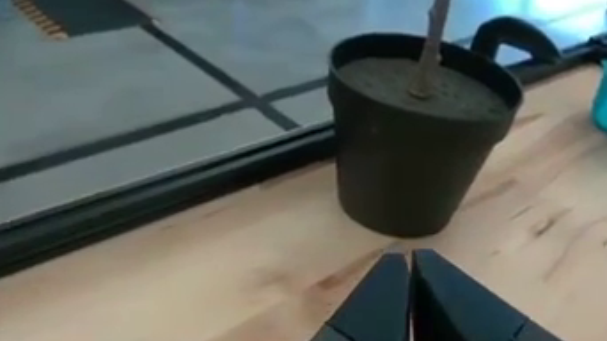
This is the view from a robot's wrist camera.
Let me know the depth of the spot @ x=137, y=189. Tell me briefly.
Depth: 354 mm.

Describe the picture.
A dark pot with a handle holds a thin stem in grey-brown filling, standing on a light wooden surface beside a black frame, with a black gripper at the bottom and a bit of teal at the right edge.

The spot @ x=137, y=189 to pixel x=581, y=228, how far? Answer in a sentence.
It comes to 306 mm.

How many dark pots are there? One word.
One

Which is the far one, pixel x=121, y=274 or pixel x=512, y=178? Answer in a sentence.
Pixel x=512, y=178 lies farther out.

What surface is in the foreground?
A light wooden tabletop

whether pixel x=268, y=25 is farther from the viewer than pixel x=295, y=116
yes

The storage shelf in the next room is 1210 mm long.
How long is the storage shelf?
1210 mm

